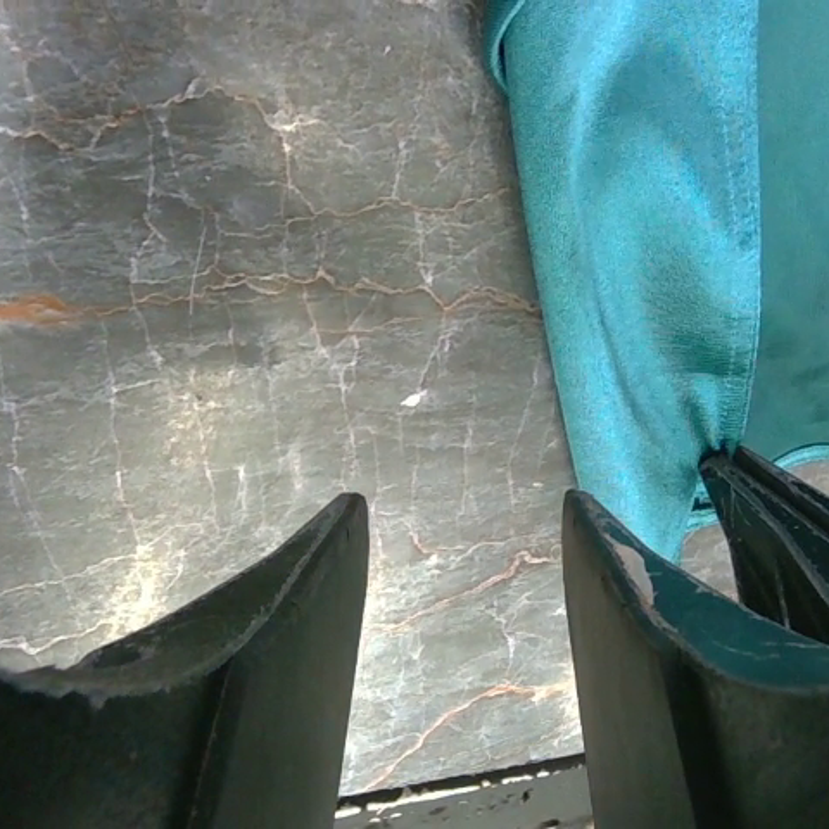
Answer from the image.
Sideways distance, fingertips to the cloth at column 693, row 223?
right by 2.4 inches

If we only count the gripper's forward direction, how far is the cloth at column 693, row 223 from the fingertips?
3.3 inches

